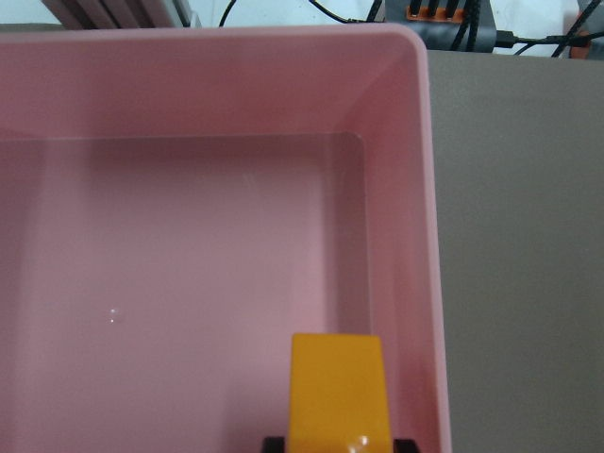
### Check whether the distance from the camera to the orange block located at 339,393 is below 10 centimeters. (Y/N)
N

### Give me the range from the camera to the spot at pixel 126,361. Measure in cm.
25.4 centimeters

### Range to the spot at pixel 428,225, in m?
0.168 meters

